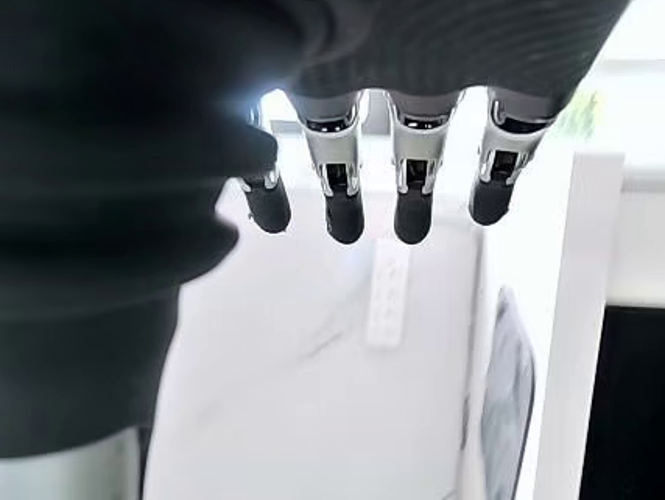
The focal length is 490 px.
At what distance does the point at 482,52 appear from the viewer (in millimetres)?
84

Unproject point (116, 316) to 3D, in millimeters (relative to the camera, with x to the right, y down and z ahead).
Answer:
(-29, 9, 68)

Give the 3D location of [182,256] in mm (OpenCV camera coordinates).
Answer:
(-21, 1, 71)

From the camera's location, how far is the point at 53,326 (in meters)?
0.063

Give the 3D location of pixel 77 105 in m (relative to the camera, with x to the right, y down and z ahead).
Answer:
(-0.025, -0.014, 0.052)

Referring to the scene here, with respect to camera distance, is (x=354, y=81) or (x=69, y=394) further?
(x=354, y=81)

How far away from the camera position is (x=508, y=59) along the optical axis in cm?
8.5

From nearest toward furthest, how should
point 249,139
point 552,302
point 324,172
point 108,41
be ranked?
point 108,41 < point 249,139 < point 324,172 < point 552,302

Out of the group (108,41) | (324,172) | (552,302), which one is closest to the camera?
(108,41)

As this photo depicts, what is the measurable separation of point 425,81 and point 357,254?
899 mm

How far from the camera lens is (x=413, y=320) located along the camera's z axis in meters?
0.988

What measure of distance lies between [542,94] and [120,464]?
0.324ft

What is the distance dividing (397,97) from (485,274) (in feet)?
2.743

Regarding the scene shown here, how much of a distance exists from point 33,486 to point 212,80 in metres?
0.059

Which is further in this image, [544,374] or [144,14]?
[544,374]

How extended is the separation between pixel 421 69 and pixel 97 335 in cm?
6.7

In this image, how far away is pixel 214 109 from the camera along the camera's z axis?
6.3 centimetres

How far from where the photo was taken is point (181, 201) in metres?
0.068

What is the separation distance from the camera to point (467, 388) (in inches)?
38.94

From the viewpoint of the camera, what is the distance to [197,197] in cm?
7.1

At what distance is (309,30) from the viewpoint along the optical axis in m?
0.067

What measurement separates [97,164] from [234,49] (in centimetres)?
2.0

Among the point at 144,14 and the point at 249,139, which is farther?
the point at 249,139
